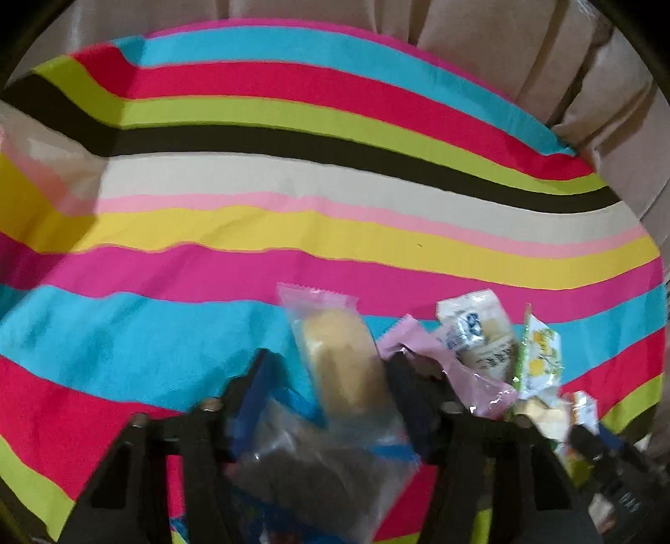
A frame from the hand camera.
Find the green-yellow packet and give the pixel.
(540, 356)
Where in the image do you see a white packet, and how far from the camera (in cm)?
(478, 331), 12 cm
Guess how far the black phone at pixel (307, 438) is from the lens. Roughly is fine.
I can't tell, because I don't see any black phone.
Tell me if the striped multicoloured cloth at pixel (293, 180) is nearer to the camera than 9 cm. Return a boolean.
False
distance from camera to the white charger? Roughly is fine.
I don't see any white charger in this image.
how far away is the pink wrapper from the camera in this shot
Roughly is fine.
About 12 cm.
